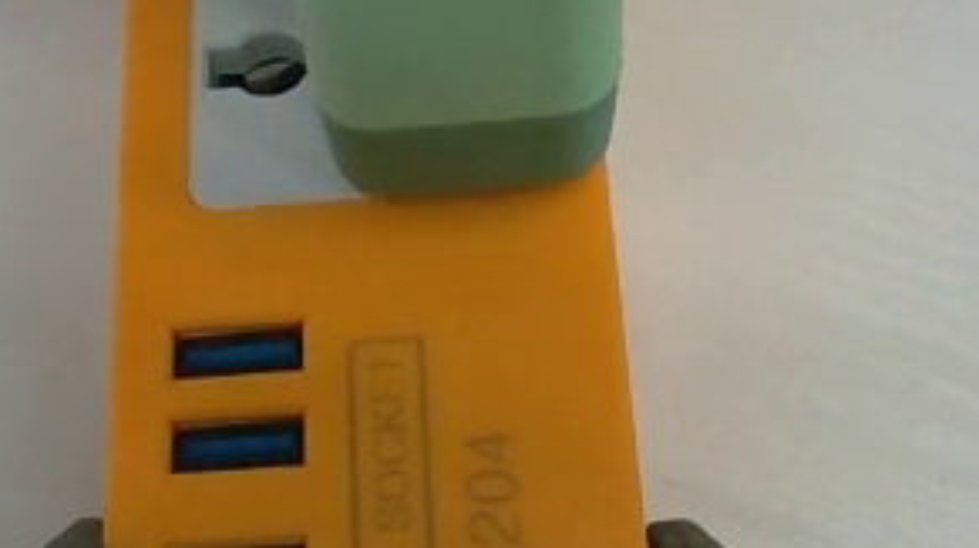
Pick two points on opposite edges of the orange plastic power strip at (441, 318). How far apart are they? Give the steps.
True size ~ 4.8 cm
Endpoints: (115, 309), (619, 323)
Apparent size = sqrt((619 - 115)**2 + (323 - 309)**2) = 504 px
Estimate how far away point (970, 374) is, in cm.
16.2
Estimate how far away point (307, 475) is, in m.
0.130
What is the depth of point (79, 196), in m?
0.179
